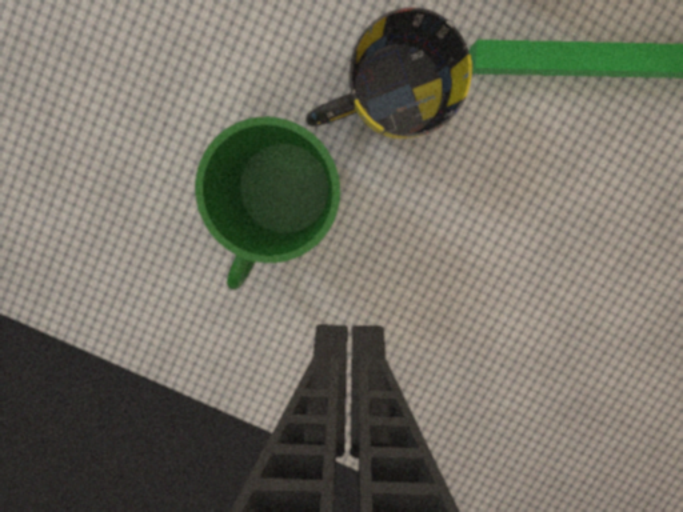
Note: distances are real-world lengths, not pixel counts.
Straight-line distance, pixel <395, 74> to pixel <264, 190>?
~0.14 metres
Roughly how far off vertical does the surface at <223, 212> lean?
~3°
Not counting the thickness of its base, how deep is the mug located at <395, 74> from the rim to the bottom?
~0.06 metres
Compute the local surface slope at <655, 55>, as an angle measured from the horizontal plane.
~0°
